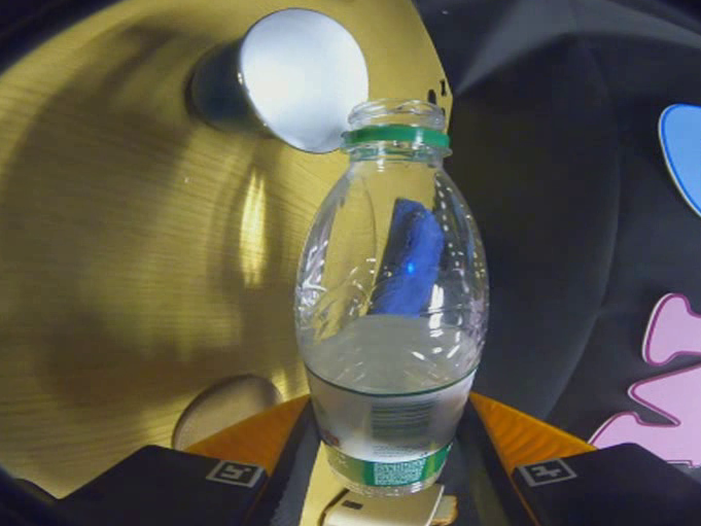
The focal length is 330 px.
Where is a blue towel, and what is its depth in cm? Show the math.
Pixel: (412, 256)
Edges: (384, 255), (437, 268)
Size in the image = sqrt((437 - 384)^2 + (268 - 255)^2) = 55 px
Actual size ≈ 1.5 cm
Distance from the camera = focal length * actual size / size in the image = 330 * 1.5 / 55 = 9.0 cm
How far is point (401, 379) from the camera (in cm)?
9.4
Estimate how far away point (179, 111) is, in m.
0.073
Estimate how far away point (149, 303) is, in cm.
8.3
